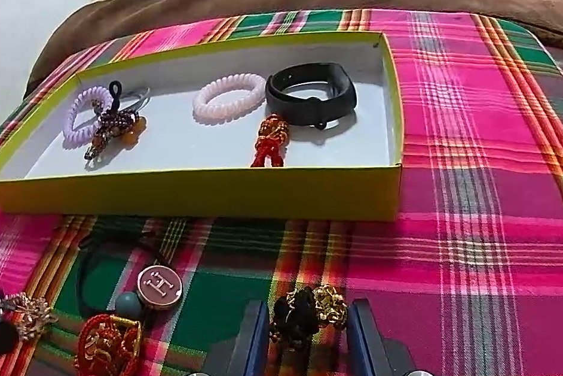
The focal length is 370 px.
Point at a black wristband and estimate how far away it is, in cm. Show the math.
Pixel: (315, 110)
Opposite edges: (266, 96), (356, 96)
Apparent span = 356 − 266 = 90 px
Physical span ≈ 5.4 cm
Depth = focal length × physical span / apparent span = 370 × 5.4 / 90 = 22.2 cm
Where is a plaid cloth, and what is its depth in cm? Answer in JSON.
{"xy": [521, 272], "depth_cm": 13.9}
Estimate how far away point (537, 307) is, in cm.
12.7
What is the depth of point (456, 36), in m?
0.295
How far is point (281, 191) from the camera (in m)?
0.157
